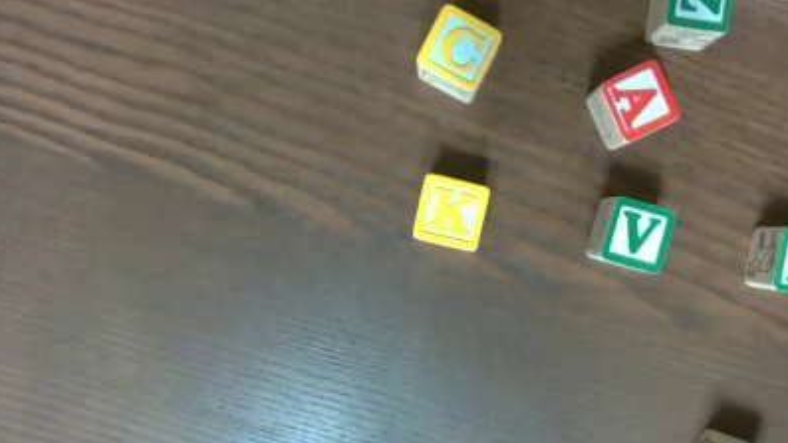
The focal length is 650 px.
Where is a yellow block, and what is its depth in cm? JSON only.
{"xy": [455, 199], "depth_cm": 29.3}
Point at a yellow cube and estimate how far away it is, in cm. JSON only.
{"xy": [463, 42], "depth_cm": 28.6}
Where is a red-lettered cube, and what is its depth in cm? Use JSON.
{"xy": [632, 104], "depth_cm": 29.3}
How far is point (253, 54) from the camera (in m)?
0.311
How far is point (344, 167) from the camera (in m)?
0.318
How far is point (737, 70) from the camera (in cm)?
32.5
